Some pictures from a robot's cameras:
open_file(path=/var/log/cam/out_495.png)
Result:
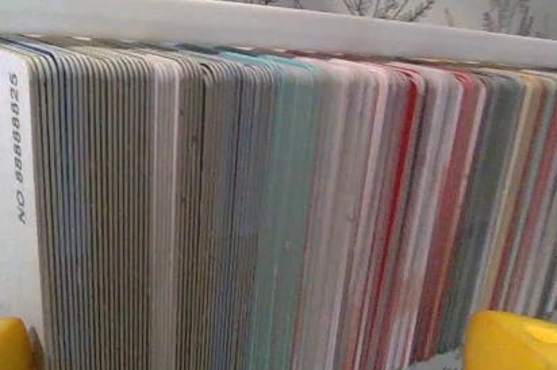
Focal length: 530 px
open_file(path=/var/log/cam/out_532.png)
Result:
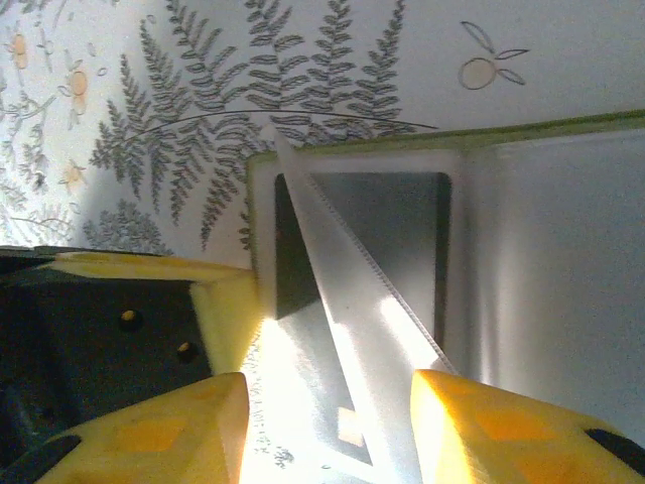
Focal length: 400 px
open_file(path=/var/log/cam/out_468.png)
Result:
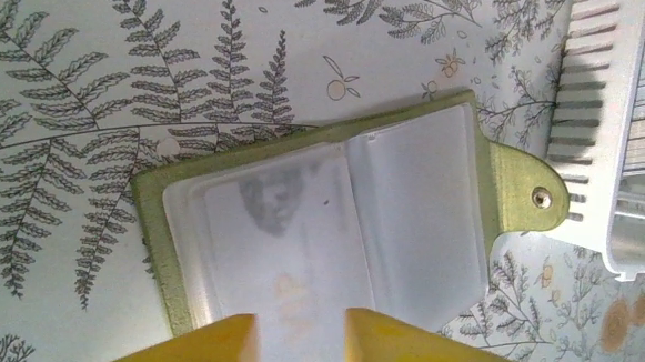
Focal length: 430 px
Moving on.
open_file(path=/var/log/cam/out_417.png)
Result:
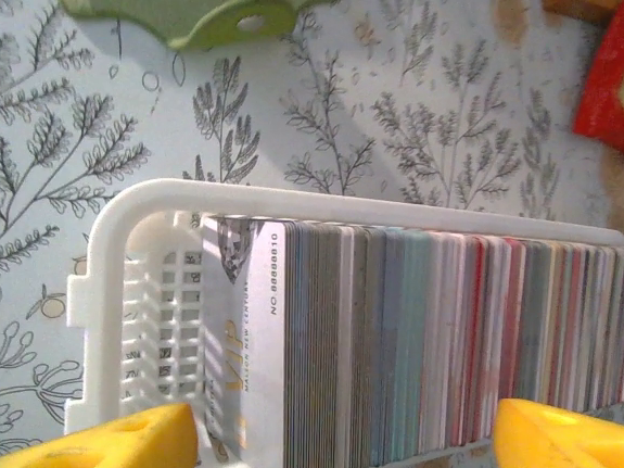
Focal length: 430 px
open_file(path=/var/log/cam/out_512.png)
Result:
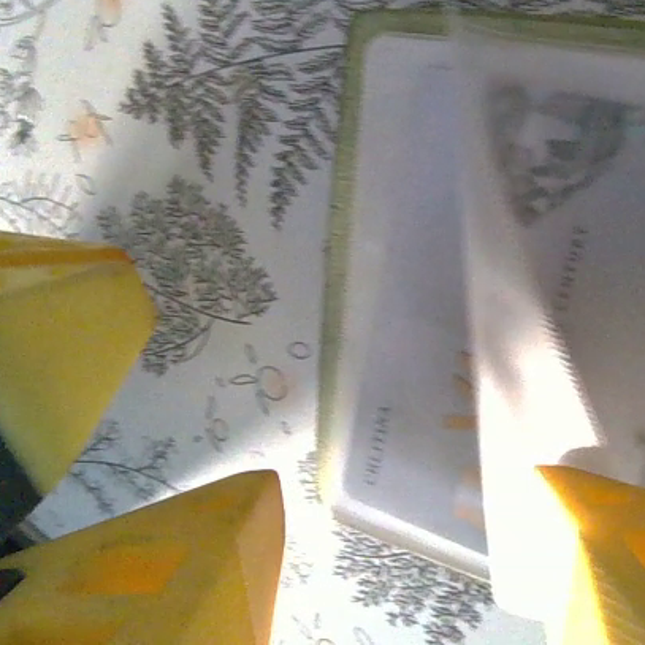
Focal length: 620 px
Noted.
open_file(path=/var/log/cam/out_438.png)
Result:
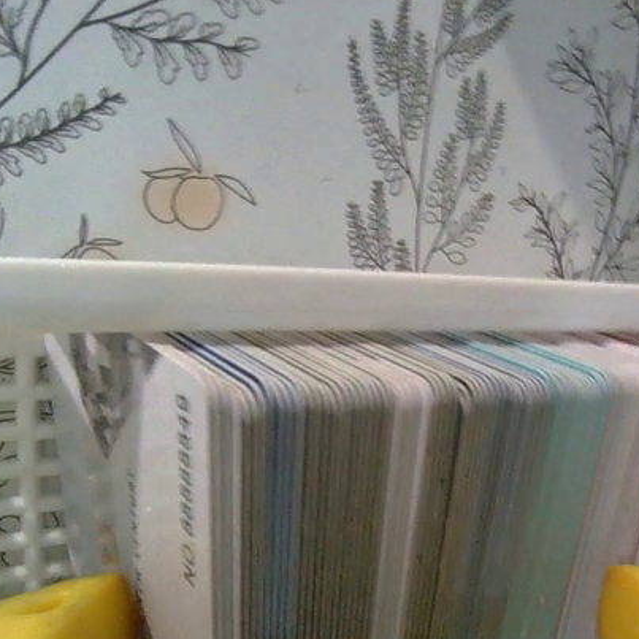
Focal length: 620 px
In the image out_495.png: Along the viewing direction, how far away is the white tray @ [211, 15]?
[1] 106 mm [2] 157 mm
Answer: 1
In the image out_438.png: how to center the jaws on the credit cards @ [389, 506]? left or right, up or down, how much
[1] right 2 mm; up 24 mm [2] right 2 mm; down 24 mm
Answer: 1
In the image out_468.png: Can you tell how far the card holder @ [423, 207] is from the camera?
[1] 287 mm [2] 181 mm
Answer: 2
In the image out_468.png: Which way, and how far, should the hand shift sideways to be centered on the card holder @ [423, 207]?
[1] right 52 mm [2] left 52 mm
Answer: 1
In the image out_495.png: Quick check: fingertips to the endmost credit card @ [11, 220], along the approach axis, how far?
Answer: 9 mm
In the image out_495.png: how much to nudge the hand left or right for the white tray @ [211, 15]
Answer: left 7 mm
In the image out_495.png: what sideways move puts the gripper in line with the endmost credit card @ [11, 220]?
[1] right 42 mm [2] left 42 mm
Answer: 2
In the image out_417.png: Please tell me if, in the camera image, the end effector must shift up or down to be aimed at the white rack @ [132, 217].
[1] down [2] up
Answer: 2
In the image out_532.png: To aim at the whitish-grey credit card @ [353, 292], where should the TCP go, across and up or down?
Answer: right 7 mm; up 8 mm
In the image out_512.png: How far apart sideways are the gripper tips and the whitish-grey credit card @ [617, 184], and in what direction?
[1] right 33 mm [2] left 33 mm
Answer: 1
